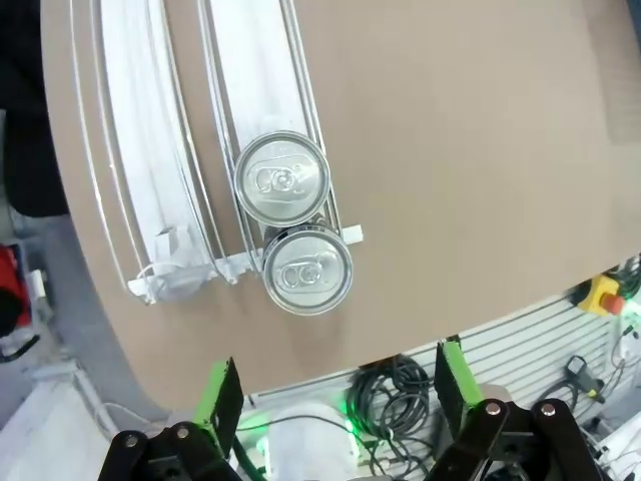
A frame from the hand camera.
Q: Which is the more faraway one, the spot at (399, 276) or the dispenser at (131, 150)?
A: the spot at (399, 276)
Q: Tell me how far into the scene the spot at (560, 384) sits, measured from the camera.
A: approximately 65.2 cm
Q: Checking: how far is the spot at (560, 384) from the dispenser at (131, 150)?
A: approximately 89.3 cm
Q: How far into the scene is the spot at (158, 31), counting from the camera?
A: approximately 28.7 cm
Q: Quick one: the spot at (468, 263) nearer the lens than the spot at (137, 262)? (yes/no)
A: no
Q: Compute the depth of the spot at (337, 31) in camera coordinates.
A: approximately 31.6 cm
